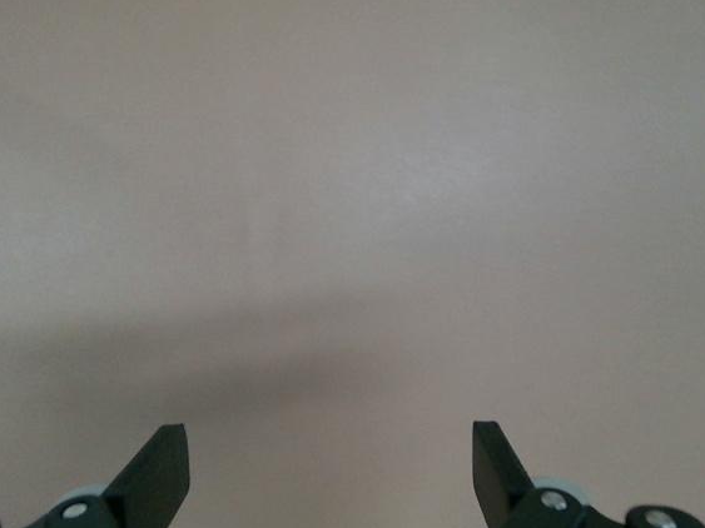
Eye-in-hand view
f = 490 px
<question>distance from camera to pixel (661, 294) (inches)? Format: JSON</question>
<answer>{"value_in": 22.9}</answer>
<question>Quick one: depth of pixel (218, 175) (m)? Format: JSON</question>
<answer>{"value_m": 0.590}</answer>
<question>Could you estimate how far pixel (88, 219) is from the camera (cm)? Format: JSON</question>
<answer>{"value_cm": 60.1}</answer>
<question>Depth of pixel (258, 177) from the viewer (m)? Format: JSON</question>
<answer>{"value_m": 0.589}</answer>
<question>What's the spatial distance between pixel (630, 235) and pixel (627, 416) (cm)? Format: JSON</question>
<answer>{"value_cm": 22.4}</answer>
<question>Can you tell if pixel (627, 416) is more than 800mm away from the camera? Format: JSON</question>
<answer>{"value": false}</answer>
